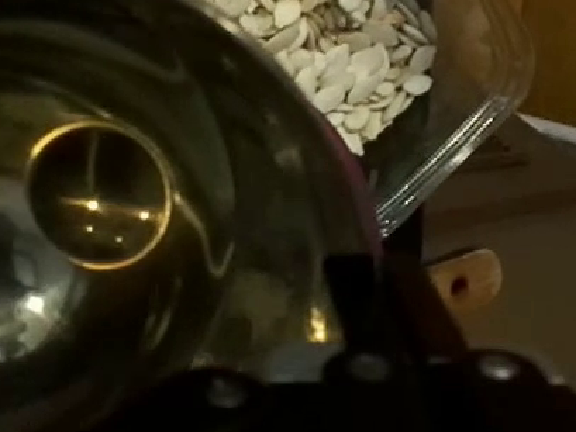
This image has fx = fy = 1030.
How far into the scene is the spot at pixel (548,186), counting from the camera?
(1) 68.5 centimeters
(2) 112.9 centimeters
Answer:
(2)
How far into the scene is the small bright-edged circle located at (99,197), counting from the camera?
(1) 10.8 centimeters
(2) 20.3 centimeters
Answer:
(2)
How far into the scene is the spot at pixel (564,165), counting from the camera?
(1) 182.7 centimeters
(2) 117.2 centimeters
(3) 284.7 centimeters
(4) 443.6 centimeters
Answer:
(2)
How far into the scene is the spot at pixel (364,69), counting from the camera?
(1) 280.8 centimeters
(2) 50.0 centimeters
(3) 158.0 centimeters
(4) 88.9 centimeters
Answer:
(2)
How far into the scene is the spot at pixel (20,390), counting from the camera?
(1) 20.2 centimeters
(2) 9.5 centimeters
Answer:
(1)
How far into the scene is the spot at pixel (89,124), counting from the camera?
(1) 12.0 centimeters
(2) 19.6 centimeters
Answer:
(2)
